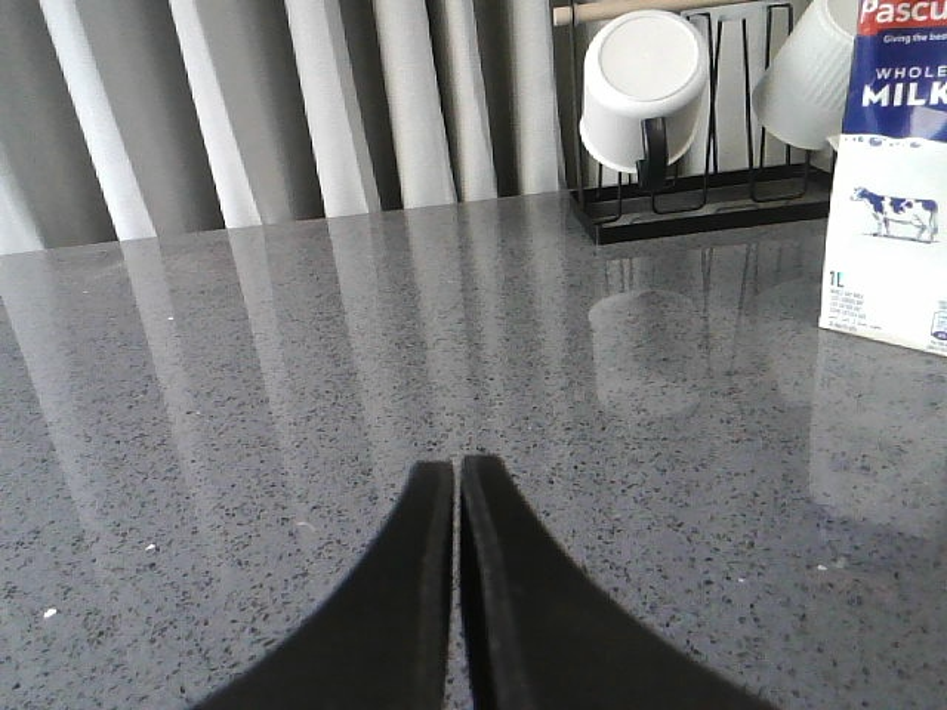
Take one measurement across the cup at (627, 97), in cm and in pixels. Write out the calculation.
True size ≈ 8.4 cm
Endpoints: (584, 94), (700, 103)
Size in the image = √((700 - 584)² + (103 - 94)²) = 116 px
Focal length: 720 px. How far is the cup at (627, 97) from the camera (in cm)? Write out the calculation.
Distance = focal length · true size / size in the image = 720 · 8.4 / 116 = 52.1 cm
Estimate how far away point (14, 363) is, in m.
0.50
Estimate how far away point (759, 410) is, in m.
0.34
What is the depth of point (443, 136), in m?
0.75
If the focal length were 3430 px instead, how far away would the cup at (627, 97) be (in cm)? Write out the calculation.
Distance = focal length · true size / size in the image = 3430 · 8.4 / 116 = 248.4 cm
